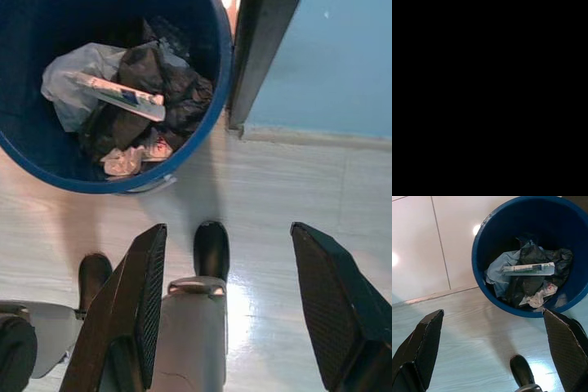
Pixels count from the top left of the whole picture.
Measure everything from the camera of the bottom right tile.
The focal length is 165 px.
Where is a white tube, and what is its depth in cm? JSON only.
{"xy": [529, 268], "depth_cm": 45.3}
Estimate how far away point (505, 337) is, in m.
0.633
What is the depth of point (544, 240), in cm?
52.5
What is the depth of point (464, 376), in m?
0.636
